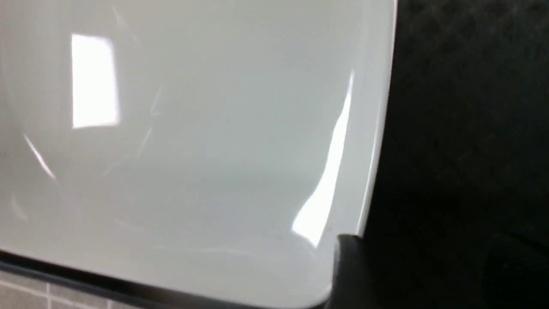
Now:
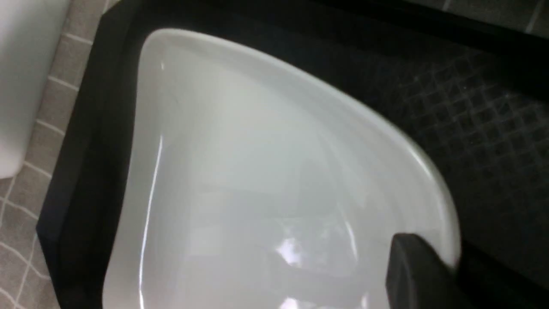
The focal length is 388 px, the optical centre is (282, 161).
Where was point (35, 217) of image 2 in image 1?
out of view
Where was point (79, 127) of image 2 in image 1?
out of view
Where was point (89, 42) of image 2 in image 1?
out of view
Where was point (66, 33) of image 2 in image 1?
out of view
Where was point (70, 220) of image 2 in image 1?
out of view
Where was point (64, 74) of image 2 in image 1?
out of view
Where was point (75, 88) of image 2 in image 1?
out of view
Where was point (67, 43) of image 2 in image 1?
out of view
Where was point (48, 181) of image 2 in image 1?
out of view
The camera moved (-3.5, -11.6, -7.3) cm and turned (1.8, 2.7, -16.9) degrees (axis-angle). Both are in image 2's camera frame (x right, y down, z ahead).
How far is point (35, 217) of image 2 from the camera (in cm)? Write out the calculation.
In image 1: out of view, so can't triangulate
Depth ≈ 33.3 cm
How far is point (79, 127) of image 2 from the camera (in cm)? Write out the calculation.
In image 1: out of view, so can't triangulate
Depth ≈ 28.8 cm
